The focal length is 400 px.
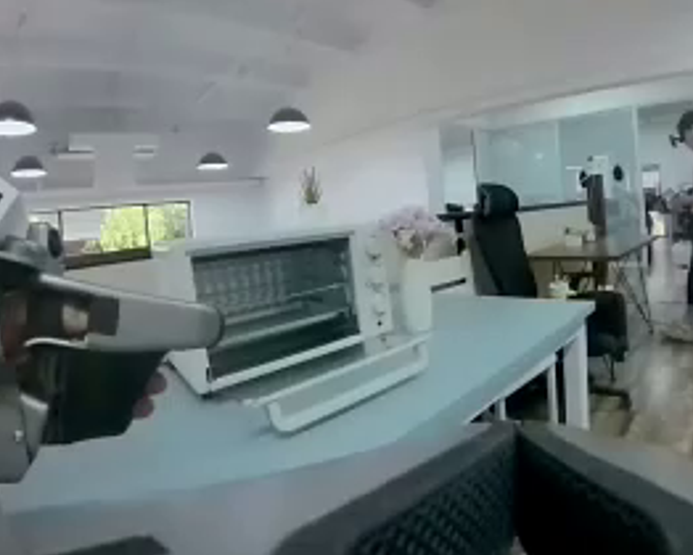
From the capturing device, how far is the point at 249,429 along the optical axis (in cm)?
60.0

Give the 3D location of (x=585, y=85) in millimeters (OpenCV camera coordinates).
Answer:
(2050, -1785, 2911)

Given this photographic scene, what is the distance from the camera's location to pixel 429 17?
4.175 meters

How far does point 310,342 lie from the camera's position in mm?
880

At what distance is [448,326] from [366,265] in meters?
0.268

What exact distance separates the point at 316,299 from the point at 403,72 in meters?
4.422

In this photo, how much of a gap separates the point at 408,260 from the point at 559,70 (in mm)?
3406

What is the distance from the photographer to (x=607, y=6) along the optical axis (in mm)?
2583

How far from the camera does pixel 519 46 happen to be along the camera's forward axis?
11.060 feet

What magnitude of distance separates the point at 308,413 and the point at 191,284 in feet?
0.932

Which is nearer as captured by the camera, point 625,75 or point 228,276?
point 228,276

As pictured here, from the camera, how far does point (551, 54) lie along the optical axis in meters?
3.126

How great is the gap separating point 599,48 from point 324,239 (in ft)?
11.602

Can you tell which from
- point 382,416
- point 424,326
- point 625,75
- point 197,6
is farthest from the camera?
point 197,6

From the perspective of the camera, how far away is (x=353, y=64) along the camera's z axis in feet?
17.081

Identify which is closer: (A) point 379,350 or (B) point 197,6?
(A) point 379,350

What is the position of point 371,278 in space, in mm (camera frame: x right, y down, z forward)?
(51, 3, 870)

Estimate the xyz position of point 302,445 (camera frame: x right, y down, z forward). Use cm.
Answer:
(-6.4, 21.3, 53.2)

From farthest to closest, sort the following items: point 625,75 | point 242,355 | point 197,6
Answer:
point 197,6
point 625,75
point 242,355

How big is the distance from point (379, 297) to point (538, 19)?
12.597ft

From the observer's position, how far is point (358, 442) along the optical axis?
1.682ft

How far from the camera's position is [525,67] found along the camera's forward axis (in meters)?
3.377

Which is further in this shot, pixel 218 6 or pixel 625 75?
pixel 218 6
